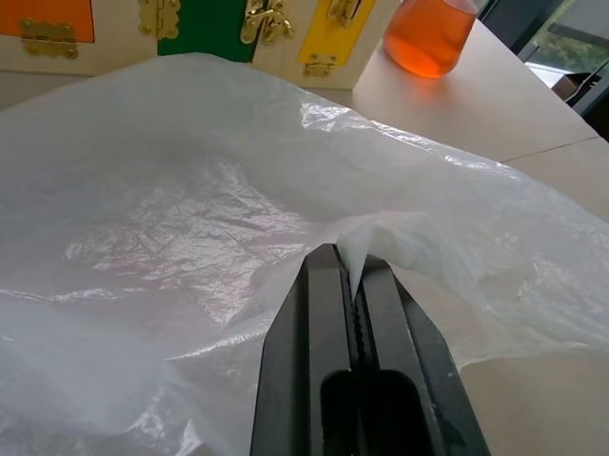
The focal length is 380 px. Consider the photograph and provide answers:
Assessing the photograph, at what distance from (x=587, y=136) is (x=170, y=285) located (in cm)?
49.8

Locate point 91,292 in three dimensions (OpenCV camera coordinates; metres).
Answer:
(-0.082, 0.024, 0.144)

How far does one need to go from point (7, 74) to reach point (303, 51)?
0.161 meters

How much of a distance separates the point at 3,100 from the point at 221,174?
106 millimetres

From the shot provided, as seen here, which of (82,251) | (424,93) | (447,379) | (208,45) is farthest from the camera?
(424,93)

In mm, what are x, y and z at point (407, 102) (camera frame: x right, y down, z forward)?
(90, -112, 328)

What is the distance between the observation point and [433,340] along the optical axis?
6.7 centimetres

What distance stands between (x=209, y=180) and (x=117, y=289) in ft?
0.237

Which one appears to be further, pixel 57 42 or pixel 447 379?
pixel 57 42

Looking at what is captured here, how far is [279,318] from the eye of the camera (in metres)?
0.071

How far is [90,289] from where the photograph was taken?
145 millimetres

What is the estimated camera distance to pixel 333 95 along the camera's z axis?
0.927 ft

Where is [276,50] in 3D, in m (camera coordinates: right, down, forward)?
(-0.017, -0.111, 0.232)

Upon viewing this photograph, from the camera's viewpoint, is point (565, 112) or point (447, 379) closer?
point (447, 379)

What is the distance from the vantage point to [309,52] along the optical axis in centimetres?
24.4

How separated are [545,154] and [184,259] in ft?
1.223

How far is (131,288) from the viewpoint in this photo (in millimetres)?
150

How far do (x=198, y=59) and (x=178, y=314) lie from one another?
146 millimetres

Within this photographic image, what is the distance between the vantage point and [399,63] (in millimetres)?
357

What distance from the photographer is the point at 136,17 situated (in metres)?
0.180

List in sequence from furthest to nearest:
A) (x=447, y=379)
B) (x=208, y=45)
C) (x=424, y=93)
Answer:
(x=424, y=93), (x=208, y=45), (x=447, y=379)

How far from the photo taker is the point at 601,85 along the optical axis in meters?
1.144

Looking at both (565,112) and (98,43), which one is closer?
(98,43)
